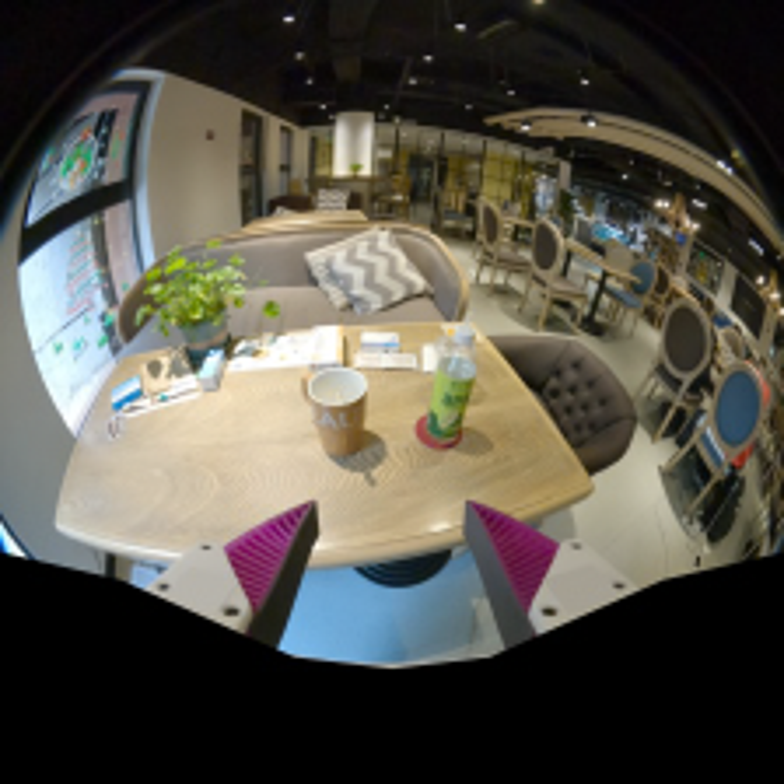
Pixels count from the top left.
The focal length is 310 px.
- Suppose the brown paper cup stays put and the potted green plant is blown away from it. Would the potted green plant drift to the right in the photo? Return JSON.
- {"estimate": "no"}
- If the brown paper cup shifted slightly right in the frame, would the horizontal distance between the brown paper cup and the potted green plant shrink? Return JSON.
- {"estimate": "no"}
